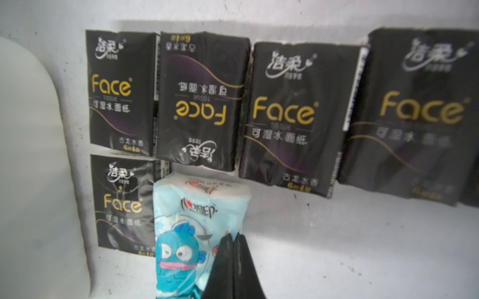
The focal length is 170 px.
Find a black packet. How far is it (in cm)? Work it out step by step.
Position in the image: (305, 80)
Edge pixels: (249, 101), (348, 122)
Span in pixels = sqrt((348 - 249)^2 + (122 - 101)^2) = 101 px
Real span: about 4.3 cm
Distance = focal length * real span / span in pixels = 170 * 4.3 / 101 = 7.2 cm
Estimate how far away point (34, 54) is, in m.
0.12
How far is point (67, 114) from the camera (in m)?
0.13
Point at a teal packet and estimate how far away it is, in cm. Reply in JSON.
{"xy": [200, 207], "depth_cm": 9.0}
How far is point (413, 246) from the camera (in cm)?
9.5
